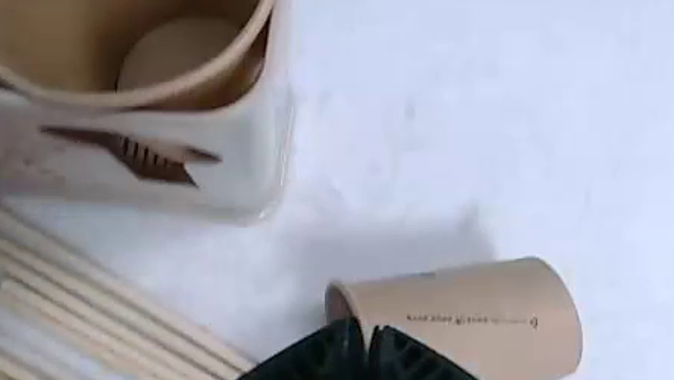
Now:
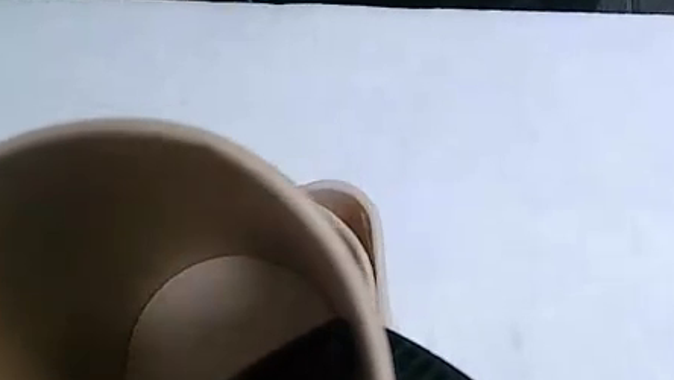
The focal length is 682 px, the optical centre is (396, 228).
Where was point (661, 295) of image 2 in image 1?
[552, 96]
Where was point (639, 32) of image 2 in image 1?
out of view
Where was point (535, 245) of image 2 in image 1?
[447, 16]
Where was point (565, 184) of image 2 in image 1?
out of view
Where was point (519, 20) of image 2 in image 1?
out of view
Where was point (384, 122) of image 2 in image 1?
out of view
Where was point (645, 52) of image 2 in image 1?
out of view
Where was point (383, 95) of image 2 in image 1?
out of view
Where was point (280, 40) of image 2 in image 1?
out of view
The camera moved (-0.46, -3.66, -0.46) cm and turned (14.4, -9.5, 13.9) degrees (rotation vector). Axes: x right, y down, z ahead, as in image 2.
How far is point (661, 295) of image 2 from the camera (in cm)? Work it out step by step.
Same point in image 1: (552, 96)
Lens distortion: small
Corrected for the turn = (552, 96) rotated by (-14.4, 9.5, -13.9) degrees = (654, 217)
Parallax in y = 217 - 295 = -78 px
Pixels from centre = 217 - 228 = -11 px
Depth = (focal length × move down - pixels from centre × move ahead) / parallax = (682 × (-3.66) - (-11) × (-0.46)) / (-78) = (-2496.12 - 5.06) / (-78) = -2501.18 / (-78) = 32.1 cm
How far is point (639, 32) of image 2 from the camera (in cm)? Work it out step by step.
Same point in image 1: out of view, so can't triangulate
Depth ≈ 38.8 cm
